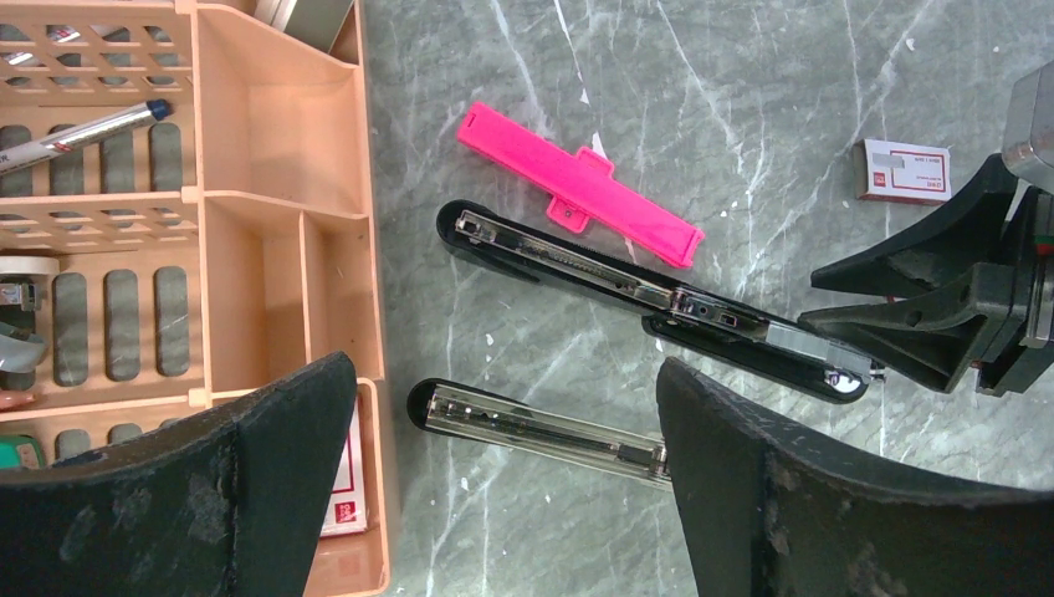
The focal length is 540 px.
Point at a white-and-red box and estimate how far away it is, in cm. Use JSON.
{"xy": [901, 171], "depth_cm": 36.5}
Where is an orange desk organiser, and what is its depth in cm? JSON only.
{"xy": [265, 226], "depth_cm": 26.1}
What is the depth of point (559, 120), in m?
0.337
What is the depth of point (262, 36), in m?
0.245
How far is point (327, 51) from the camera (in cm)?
28.5
